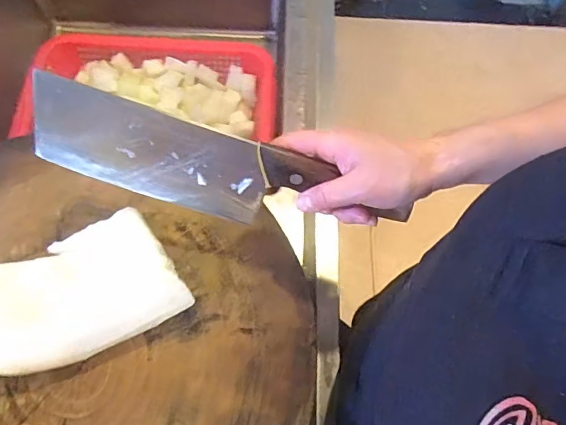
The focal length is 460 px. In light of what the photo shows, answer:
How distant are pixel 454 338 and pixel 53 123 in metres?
0.34

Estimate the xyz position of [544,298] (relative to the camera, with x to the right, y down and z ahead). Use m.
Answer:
(0.104, 0.034, 0.190)

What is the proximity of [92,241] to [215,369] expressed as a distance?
164mm

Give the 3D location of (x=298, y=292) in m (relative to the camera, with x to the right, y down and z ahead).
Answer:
(0.015, 0.078, 0.451)

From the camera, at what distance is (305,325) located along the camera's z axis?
1.429 feet

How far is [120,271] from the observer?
40.7cm

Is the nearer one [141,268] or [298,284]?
[141,268]

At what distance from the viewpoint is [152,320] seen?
402mm

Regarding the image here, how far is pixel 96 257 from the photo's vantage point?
40.9 cm

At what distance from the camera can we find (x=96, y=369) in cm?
40.9

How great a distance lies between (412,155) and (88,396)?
34.5cm

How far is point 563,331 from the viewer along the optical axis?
18.0 centimetres

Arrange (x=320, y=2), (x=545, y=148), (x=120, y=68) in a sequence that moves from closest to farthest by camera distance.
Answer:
(x=545, y=148) → (x=320, y=2) → (x=120, y=68)

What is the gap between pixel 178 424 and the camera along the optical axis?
396mm

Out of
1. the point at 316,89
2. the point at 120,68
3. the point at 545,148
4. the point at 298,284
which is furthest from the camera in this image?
the point at 120,68

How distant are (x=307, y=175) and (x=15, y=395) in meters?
0.32

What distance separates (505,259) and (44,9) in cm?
102.0

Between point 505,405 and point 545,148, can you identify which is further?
point 545,148

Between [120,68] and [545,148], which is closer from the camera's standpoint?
[545,148]

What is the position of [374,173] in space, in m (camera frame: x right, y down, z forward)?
(0.068, -0.029, 0.349)

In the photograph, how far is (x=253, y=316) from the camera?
43.6 centimetres

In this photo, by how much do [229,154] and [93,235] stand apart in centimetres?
15.4

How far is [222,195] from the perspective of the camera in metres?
0.40
